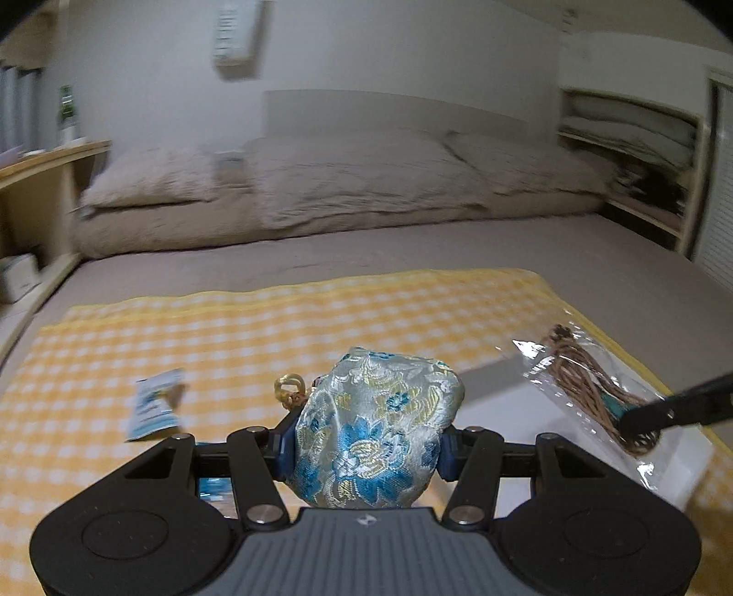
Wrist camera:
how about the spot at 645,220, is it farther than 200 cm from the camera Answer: Nope.
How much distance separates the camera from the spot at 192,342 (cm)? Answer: 46.0
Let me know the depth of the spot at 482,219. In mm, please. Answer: 1029
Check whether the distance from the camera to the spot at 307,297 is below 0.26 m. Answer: Nope.
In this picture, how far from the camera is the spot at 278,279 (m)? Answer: 0.644
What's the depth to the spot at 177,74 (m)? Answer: 0.755
